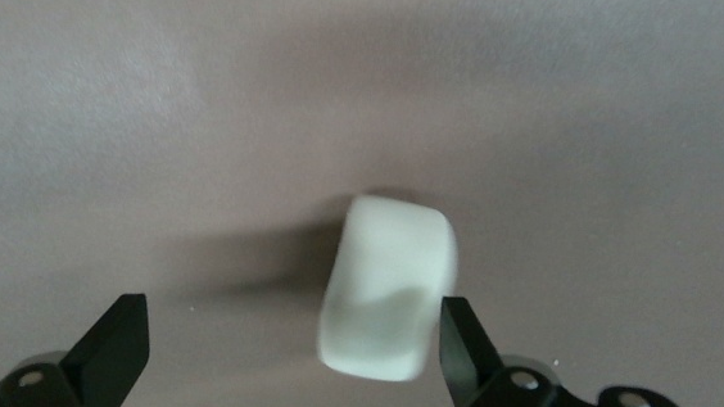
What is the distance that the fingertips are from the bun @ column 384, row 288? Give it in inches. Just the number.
1.3

